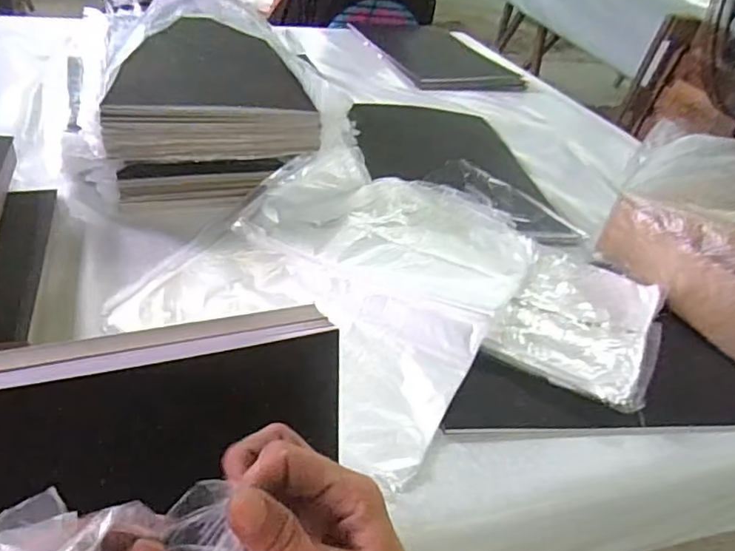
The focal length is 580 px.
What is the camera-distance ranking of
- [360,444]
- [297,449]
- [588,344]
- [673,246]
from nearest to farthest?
[297,449], [360,444], [588,344], [673,246]

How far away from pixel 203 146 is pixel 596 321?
467 millimetres

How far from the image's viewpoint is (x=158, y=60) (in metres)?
0.816

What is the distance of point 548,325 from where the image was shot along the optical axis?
618 millimetres

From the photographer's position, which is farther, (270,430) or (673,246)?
(673,246)

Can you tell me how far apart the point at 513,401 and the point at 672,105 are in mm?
2177

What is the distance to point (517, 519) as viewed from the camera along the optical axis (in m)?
0.483

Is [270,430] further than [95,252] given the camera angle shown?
No

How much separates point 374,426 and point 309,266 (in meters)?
0.208

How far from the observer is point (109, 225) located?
64.4 cm

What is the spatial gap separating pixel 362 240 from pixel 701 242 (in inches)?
13.40

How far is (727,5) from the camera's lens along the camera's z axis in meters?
1.622

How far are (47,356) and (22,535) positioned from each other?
131mm

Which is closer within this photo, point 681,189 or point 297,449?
point 297,449

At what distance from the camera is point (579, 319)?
2.071ft

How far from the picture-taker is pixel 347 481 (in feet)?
0.767

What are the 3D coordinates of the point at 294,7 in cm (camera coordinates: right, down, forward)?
(-18.8, -67.0, 147.7)

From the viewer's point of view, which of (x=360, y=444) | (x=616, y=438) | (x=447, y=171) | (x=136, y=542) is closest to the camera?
(x=136, y=542)

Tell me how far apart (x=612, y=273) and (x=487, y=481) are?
0.341 m

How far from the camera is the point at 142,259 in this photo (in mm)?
607

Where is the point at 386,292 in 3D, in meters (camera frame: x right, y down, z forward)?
(0.016, 0.018, 0.613)

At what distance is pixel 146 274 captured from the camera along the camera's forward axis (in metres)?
0.589

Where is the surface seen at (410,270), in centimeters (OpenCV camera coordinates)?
(4.3, -0.5, 64.4)
